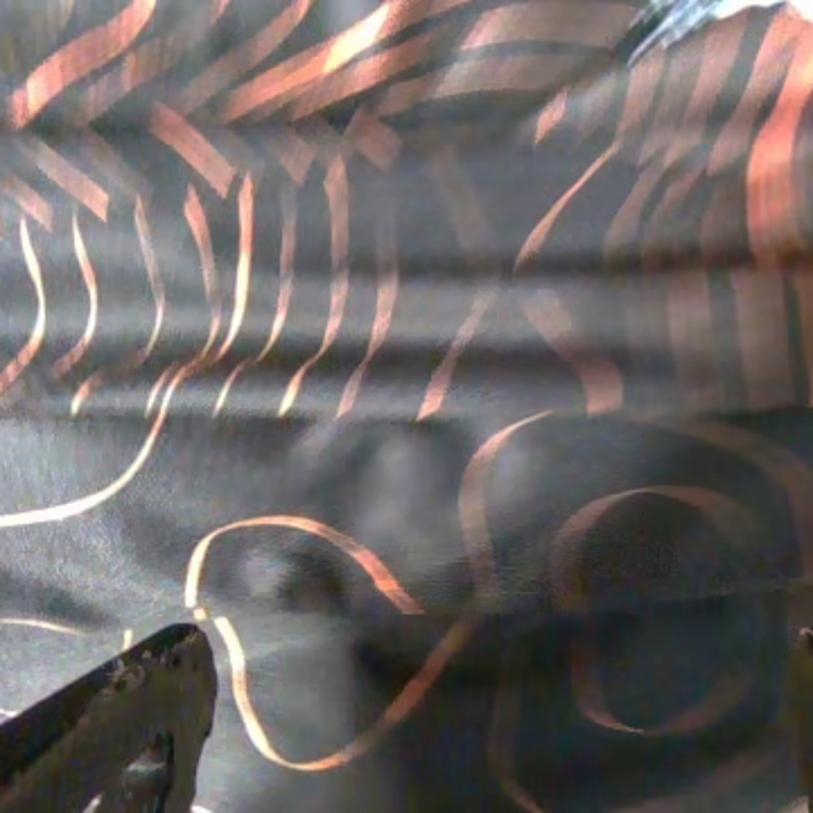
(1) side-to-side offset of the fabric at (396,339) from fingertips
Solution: 1.7 centimetres to the left
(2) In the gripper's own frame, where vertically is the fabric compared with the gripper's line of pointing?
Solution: 2.9 centimetres up
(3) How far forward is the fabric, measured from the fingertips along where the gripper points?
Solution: Roughly 4.2 centimetres
